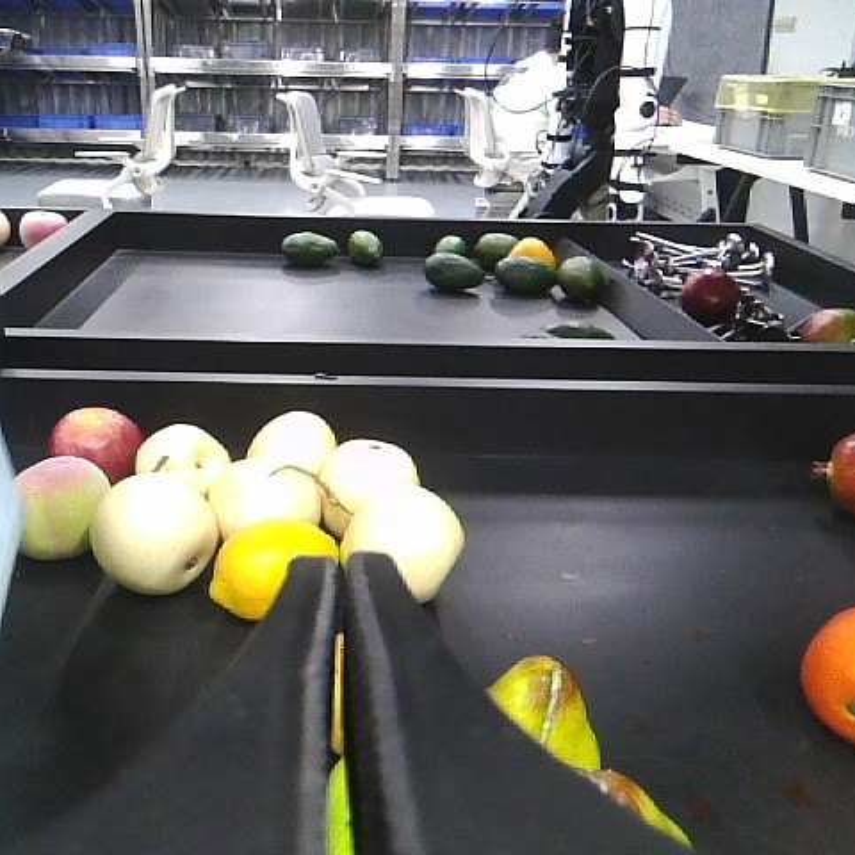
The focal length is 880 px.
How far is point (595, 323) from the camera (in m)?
1.222
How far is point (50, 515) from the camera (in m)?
0.627
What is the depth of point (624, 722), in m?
0.503
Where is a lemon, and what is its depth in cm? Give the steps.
Pixel: (252, 565)
Edges: (216, 601), (310, 524)
Span in the image = √((310 - 216)² + (601 - 524)²) = 122 px
Actual span ≈ 7.9 cm
Depth = focal length × actual span / span in the image = 880 × 7.9 / 122 = 57.0 cm
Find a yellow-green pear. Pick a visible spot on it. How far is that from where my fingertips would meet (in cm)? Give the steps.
Where the fingertips would meet: pixel (337, 620), depth ≈ 12.0 cm
Yellow-green pear: pixel (537, 693), depth ≈ 41.0 cm
Forward = object depth - fingertip depth = 41.0 - 12.0 = 29.0 cm
Right of the fingertips ≈ 9.2 cm
Down from the fingertips ≈ 10.6 cm
Straight-line distance = √(forward² + right² + down²) = √(29.0² + 9.2² + 10.6²) = 32.2 cm
